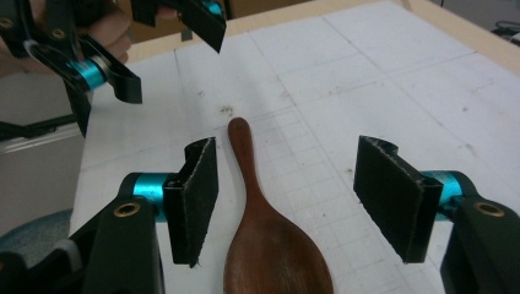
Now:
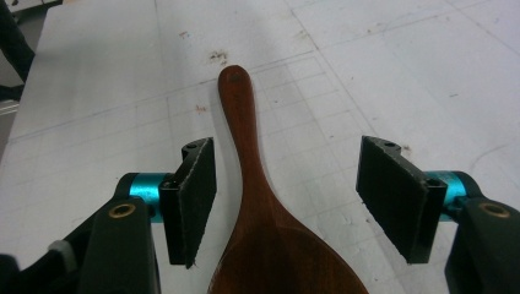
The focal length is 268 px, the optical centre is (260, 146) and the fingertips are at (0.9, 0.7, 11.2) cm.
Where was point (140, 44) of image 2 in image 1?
[169, 100]
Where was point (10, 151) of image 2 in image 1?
[83, 177]
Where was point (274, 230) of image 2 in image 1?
[265, 221]
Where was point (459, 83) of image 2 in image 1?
[386, 128]
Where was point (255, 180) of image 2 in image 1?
[254, 191]
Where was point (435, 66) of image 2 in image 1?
[372, 117]
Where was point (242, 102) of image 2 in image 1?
[244, 142]
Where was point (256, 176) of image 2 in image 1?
[255, 189]
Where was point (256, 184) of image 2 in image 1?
[255, 193]
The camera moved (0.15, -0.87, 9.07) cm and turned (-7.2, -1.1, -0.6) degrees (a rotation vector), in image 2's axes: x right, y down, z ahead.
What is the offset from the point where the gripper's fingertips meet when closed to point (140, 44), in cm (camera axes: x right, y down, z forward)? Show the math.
In image 1: (169, 100)
Lens distortion: small
Corrected for the turn = (169, 100) rotated by (7.2, 1.1, 0.6) degrees = (173, 64)
Parallax in x = 173 - 140 = 33 px
Pixels from centre = 173 - 260 = -87 px
Depth = (focal length * move right - pixels from centre * move ahead) / parallax = (268 * 0.15 - (-87) * 9.07) / 33 = (40.2 - (-789.09)) / 33 = 829.29 / 33 = 25.1 cm
Right of the camera = (x - centre x) * depth / focal length = (140 - 260) * 25.1 / 268 = -11.2 cm
Down from the camera = (y - centre y) * depth / focal length = (44 - 146) * 25.1 / 268 = -9.6 cm
Offset = (right, down, depth) - fingertips = (-11.2, -9.6, 25.1) - (0.9, 0.7, 11.2) = (-12.1, -10.3, 13.9) cm
Between the fingers? no
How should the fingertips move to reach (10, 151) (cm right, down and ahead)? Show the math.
In image 1: (83, 177)
Lens distortion: small
Corrected for the turn = (83, 177) rotated by (7.2, 1.1, 0.6) degrees = (91, 141)
Parallax in x = 91 - 10 = 81 px
Pixels from centre = 91 - 260 = -169 px
Depth = (focal length * move right - pixels from centre * move ahead) / parallax = (268 * 0.15 - (-169) * 9.07) / 81 = (40.2 - (-1532.83)) / 81 = 1573.03 / 81 = 19.4 cm
Right of the camera ≈ -18.3 cm
Down from the camera ≈ 0.4 cm
Offset = (right, down, depth) - fingertips = (-18.3, 0.4, 19.4) - (0.9, 0.7, 11.2) = (-19.2, -0.3, 8.2) cm
Between the fingers? no
